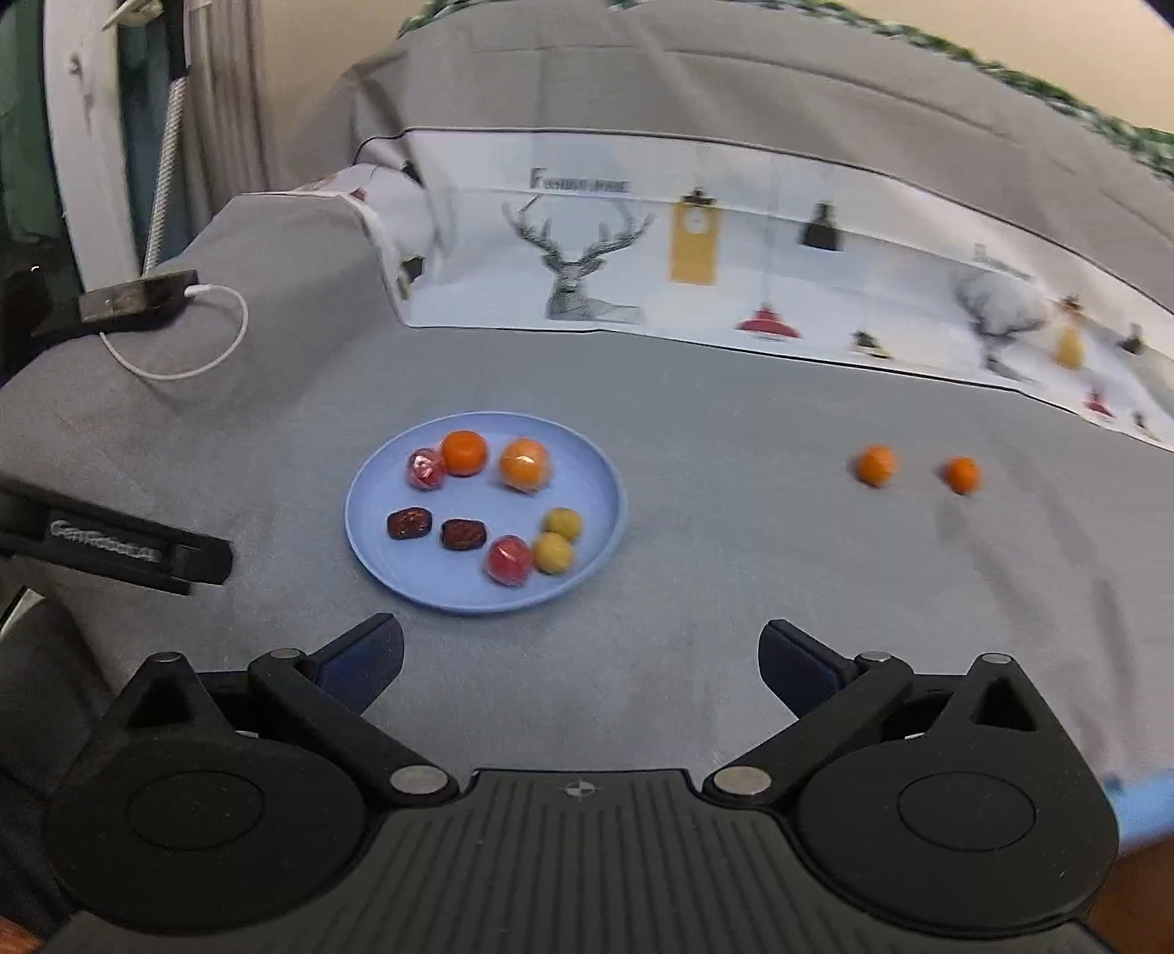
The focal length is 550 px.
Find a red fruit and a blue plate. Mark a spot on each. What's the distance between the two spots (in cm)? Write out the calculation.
Red fruit: at (507, 561), depth ≈ 34.3 cm
Blue plate: at (438, 577), depth ≈ 35.2 cm
Difference in the image plane ≈ 5.0 cm
Depth difference = 35.2 - 34.3 = 0.9 cm
Straight-line distance = √(difference in the image plane² + depth difference²) = √(5.0² + 0.9²) = 5.1 cm
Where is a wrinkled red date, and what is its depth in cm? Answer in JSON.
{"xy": [405, 525], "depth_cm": 36.8}
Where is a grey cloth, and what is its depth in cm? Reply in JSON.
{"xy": [752, 525], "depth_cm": 40.7}
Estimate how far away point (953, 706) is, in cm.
6.5
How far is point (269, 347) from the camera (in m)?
0.41
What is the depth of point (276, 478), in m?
0.39
